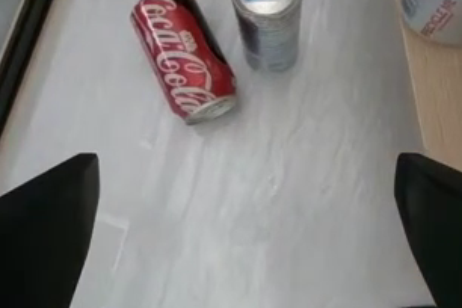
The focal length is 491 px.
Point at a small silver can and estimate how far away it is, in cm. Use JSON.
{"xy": [267, 14], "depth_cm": 35.2}
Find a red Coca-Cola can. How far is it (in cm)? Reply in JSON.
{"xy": [181, 58], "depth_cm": 42.6}
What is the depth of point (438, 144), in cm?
30.0
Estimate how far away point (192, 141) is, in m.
0.476
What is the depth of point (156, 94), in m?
0.493
